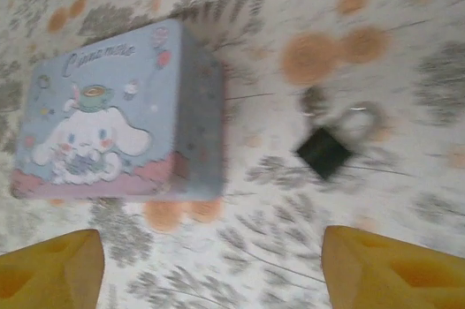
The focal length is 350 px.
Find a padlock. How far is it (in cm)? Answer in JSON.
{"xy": [331, 146], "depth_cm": 23.6}
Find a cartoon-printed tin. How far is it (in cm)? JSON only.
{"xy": [124, 114], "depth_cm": 25.0}
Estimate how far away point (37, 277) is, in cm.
6.7
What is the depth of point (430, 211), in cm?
20.4
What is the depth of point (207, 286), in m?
0.26
